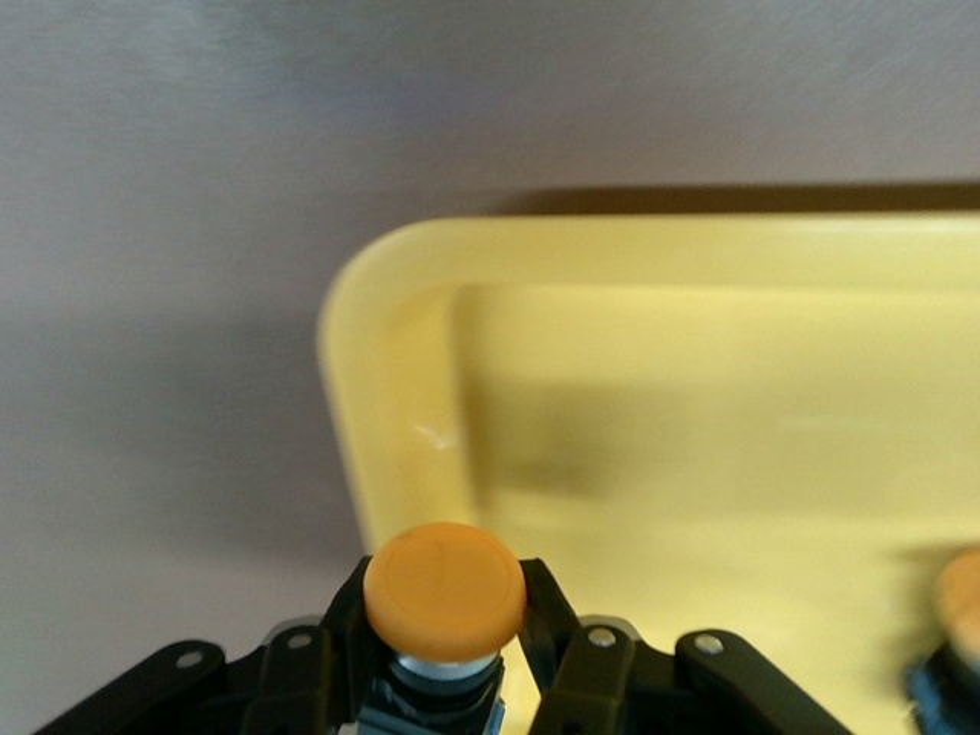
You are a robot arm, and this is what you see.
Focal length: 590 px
0.08 meters wide hole, the orange-yellow button seen at column 444, row 585 pass or not
True or false?
True
The yellow tray seen at column 712, row 414 or the orange-yellow button seen at column 444, row 585, farther from camera?
The yellow tray
